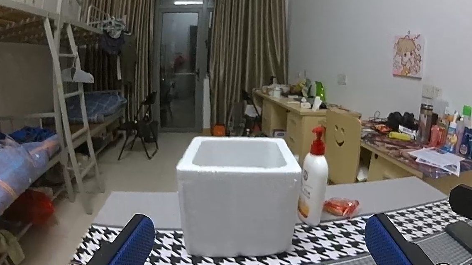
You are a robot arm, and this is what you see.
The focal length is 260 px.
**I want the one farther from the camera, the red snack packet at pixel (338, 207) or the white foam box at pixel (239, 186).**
The red snack packet

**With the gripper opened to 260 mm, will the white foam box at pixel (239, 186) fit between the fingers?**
Yep

